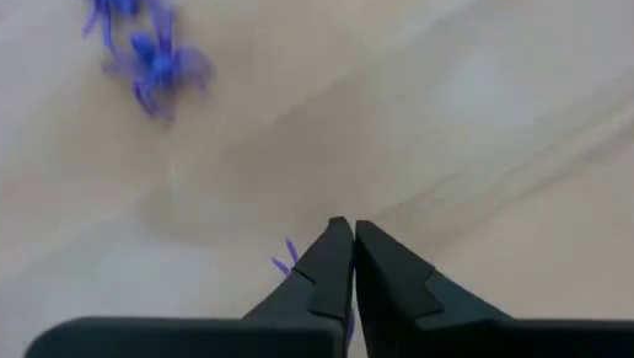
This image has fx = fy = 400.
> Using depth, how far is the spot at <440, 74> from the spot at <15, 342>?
16.5 centimeters
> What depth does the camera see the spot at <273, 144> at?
12.6 centimeters
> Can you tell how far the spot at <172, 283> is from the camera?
13.2 centimeters
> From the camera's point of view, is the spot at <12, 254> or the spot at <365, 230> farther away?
the spot at <12, 254>
